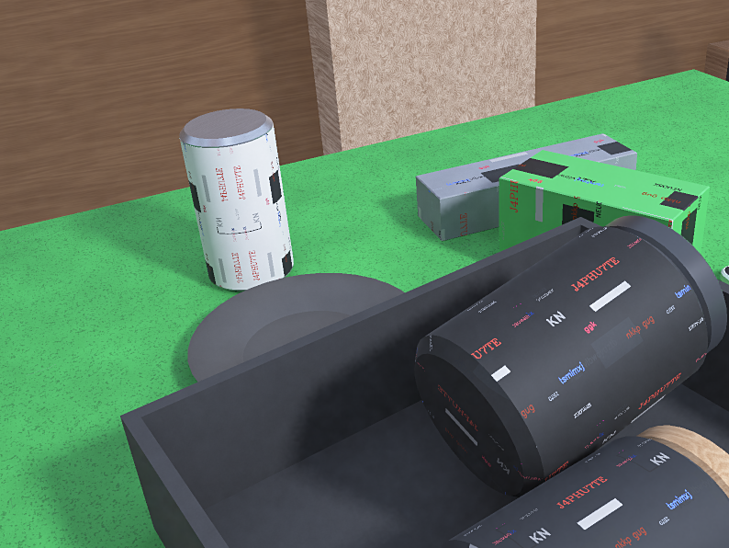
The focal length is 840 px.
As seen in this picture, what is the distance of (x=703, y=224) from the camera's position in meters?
0.562

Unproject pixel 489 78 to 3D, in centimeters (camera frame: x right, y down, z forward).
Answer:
(32.7, -50.8, 219.7)

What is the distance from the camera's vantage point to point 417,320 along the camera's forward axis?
47.1cm

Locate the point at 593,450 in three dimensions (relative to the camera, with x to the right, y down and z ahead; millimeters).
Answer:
(101, 78, 373)

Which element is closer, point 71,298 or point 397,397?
point 397,397

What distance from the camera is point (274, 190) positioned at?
601 mm

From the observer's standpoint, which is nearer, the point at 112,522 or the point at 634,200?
the point at 112,522

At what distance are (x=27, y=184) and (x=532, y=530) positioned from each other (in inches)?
101.00

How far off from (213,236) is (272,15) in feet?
6.898

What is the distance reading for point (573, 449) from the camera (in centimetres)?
35.6

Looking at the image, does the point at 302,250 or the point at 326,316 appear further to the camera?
the point at 302,250

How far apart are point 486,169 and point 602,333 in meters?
0.348

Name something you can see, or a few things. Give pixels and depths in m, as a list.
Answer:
- can (238, 198): 0.585 m
- jar (570, 351): 0.353 m

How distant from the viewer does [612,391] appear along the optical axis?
359 mm

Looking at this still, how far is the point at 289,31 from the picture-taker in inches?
102.25

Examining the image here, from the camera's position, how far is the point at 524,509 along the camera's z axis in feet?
1.043

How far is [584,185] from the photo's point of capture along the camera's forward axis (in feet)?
1.856

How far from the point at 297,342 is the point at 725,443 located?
23.3 cm
